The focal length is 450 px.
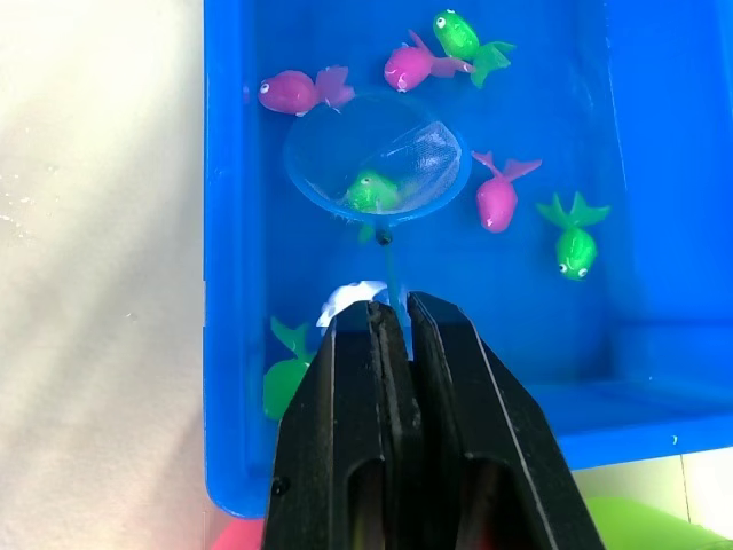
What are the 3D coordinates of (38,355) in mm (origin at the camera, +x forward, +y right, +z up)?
(150, -111, -29)

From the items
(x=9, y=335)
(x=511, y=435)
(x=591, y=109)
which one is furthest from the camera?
(x=591, y=109)

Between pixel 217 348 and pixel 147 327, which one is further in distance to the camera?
pixel 147 327

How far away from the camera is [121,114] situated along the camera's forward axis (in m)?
0.171

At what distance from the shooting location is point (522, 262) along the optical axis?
0.642 feet

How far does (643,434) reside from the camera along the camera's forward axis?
13.3 centimetres

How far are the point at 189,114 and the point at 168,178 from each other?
0.027m

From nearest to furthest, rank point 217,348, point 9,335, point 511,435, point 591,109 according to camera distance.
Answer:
point 511,435 < point 217,348 < point 9,335 < point 591,109

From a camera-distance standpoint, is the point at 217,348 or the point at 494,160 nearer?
the point at 217,348

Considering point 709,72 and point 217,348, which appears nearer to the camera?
point 217,348

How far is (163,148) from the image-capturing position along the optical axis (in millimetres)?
170

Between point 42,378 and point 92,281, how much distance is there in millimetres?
35

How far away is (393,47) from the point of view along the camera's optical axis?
19.3cm

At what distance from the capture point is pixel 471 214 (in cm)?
19.5

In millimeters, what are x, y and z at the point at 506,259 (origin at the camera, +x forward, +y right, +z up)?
(195, 60, 5)

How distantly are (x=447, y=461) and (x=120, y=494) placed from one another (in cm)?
13.7

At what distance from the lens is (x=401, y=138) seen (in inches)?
7.30

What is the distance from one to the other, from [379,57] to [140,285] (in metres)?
0.133

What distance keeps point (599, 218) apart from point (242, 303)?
168 millimetres

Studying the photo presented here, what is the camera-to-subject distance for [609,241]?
206 mm

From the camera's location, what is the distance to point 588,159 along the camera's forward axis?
0.210 metres

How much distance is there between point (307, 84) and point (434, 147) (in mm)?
56

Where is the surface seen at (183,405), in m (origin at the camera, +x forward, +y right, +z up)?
(0.155, -0.064, -0.047)
